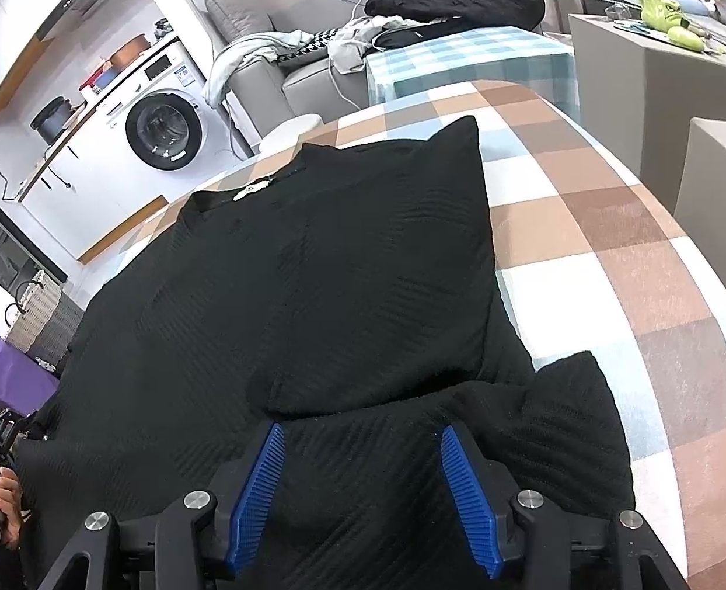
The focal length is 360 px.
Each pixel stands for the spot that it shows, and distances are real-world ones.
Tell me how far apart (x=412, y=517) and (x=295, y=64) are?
194.1cm

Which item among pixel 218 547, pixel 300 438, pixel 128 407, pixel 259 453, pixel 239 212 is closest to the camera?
pixel 218 547

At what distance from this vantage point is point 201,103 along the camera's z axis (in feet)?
5.25

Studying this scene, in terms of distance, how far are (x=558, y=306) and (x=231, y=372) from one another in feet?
0.73

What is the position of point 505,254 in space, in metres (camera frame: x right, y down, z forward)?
(0.100, -0.030, 0.238)

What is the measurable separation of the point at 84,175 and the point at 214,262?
2.44 metres

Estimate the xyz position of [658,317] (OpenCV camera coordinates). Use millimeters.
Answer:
(183, 6, 166)

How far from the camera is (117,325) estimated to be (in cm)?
35.7

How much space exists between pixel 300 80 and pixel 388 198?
59.52 inches

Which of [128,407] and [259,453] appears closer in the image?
[259,453]

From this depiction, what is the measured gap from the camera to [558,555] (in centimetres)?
4.8

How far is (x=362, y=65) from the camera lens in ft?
4.42

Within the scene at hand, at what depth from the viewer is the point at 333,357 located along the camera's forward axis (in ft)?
0.71

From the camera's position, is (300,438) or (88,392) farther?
(88,392)

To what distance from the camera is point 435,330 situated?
200 millimetres

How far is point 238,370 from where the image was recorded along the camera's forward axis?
237 mm

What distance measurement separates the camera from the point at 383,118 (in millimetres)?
469

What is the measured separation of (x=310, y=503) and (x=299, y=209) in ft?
0.92

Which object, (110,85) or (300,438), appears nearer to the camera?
(300,438)

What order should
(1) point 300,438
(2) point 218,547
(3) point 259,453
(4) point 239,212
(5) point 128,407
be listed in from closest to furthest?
(2) point 218,547 → (3) point 259,453 → (1) point 300,438 → (5) point 128,407 → (4) point 239,212

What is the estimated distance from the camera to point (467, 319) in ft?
0.64

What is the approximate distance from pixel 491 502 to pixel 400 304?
0.16 m

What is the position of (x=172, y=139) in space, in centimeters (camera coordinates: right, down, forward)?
(-110.9, -96.0, 176.1)
